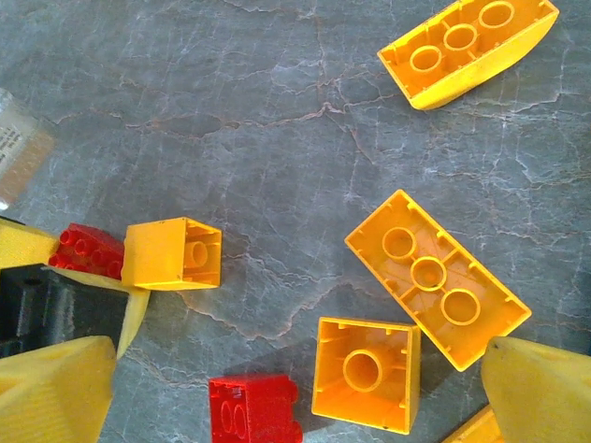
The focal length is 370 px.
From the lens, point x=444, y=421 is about 14.2 centimetres away.
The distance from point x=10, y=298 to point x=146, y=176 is 11.4 centimetres.
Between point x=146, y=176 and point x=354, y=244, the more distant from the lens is point x=146, y=176.
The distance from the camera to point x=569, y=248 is 13.9 centimetres.
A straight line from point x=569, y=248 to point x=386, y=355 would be 8.4 centimetres long.
